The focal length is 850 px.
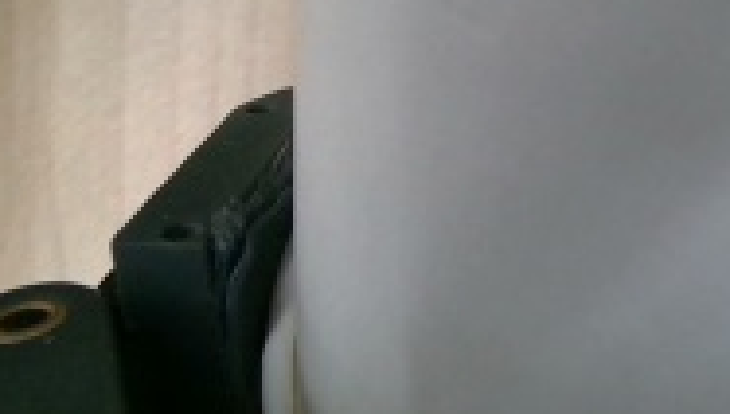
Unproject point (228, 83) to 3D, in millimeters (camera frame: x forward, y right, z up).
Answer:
(163, -24, 23)

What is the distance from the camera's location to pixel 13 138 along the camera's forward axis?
16.6 cm

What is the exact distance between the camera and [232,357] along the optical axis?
7.8cm

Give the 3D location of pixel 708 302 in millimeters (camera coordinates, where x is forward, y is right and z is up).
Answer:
(51, 22, -6)

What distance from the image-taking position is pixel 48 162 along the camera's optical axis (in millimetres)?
166

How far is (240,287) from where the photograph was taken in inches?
3.05

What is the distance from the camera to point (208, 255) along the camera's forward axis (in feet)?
0.248

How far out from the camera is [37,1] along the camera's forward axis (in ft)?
0.540

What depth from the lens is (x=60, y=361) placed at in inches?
2.63

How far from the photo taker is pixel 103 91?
164 mm

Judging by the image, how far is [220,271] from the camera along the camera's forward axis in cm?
7.7

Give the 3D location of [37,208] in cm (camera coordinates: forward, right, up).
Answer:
(16.6, -5.7, 0.0)
